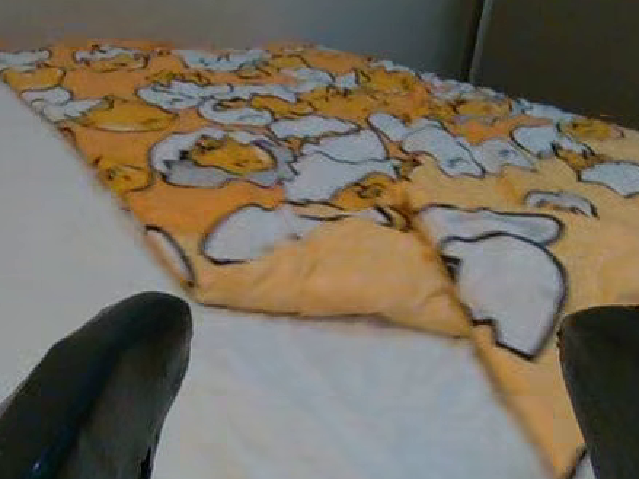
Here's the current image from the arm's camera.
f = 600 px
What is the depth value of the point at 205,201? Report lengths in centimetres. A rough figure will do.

59cm

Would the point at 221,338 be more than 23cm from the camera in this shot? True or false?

true

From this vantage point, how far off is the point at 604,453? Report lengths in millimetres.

85mm

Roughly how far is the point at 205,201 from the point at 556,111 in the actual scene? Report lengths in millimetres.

696mm

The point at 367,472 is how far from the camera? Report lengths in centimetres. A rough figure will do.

32cm

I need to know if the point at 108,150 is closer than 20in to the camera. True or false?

false

